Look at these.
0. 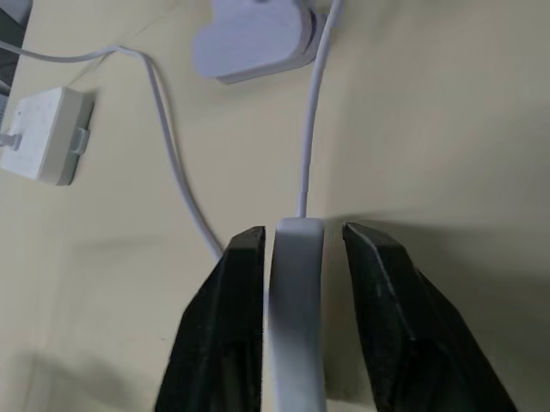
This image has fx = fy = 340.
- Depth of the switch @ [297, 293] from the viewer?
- 87 millimetres
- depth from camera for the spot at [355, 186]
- 115 millimetres
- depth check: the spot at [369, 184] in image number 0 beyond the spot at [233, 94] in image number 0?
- no
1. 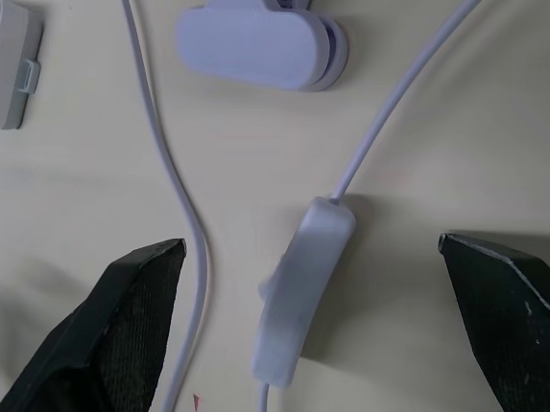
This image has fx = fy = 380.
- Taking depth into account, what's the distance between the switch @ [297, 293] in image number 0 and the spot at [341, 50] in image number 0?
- 98 millimetres
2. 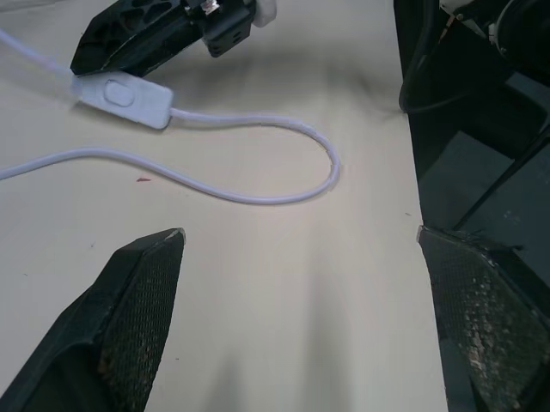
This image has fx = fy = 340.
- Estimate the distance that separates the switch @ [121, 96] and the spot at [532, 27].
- 251 millimetres
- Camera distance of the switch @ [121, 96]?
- 200 millimetres
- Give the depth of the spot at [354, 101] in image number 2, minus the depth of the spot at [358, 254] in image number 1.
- 157 millimetres
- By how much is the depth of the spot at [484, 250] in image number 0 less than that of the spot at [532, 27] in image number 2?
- 114 millimetres
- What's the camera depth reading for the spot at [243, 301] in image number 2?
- 152 millimetres
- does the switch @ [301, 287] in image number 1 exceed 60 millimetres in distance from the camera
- yes
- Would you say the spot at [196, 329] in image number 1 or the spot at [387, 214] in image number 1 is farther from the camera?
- the spot at [196, 329] in image number 1
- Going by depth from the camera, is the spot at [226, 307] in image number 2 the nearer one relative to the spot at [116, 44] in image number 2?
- yes
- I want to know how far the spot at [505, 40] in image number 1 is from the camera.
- 100 millimetres
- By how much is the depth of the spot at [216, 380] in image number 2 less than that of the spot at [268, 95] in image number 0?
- 29 millimetres
